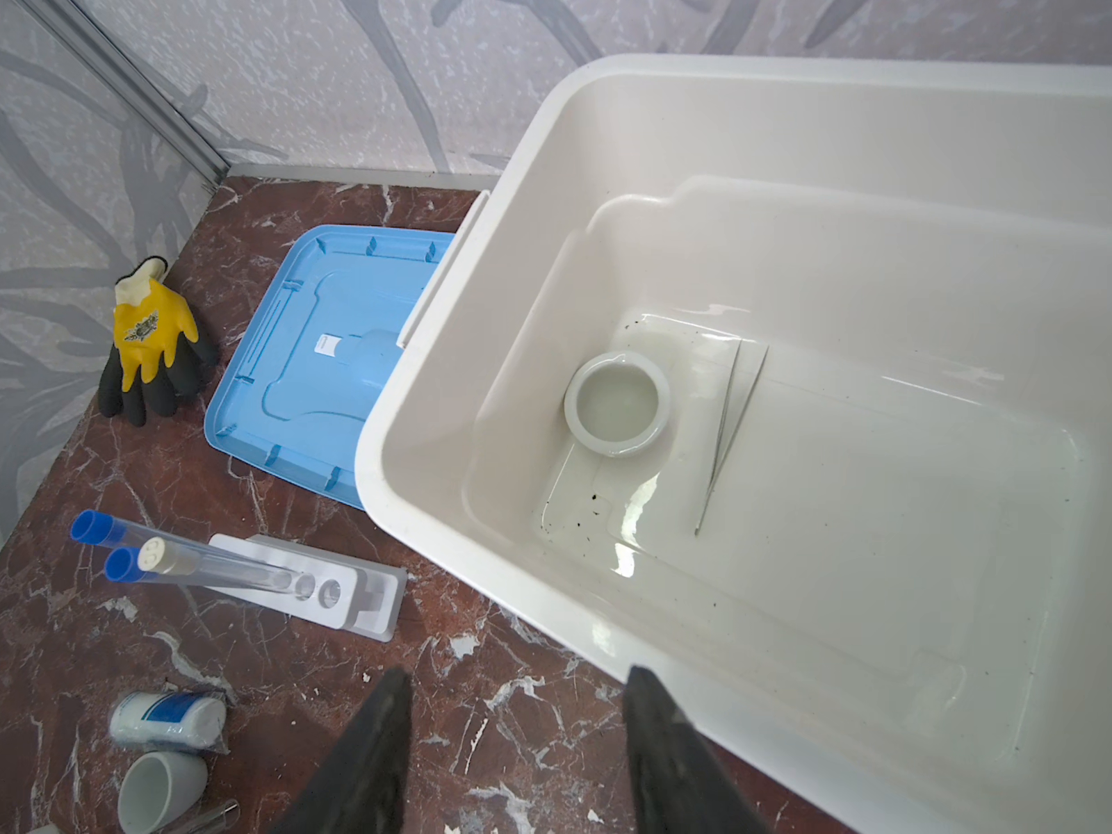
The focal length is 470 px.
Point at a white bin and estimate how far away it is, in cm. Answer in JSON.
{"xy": [873, 84], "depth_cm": 18.2}
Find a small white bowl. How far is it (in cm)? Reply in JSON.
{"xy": [618, 404], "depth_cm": 34.5}
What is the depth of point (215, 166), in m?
0.671
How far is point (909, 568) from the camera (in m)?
0.263
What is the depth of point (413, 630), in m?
0.343
